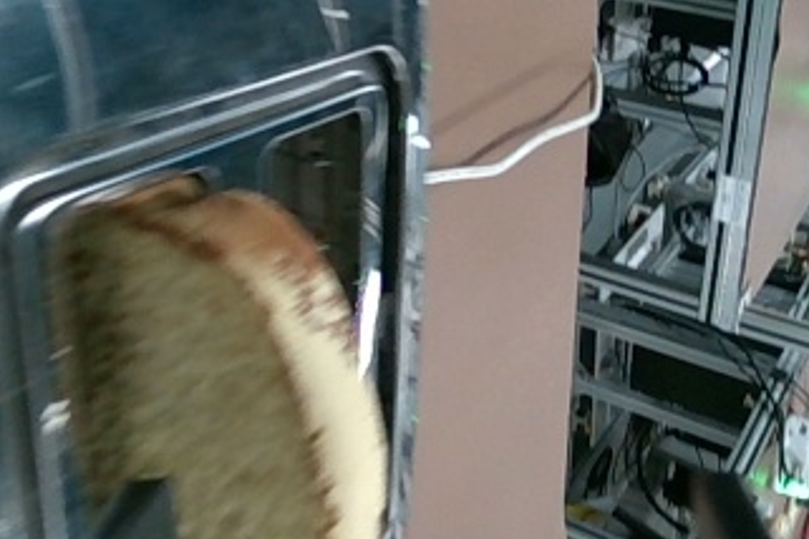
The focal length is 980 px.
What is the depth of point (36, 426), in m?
0.17
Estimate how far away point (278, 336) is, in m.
0.17
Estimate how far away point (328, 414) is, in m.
0.18
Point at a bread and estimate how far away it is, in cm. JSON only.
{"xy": [207, 353], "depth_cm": 17.9}
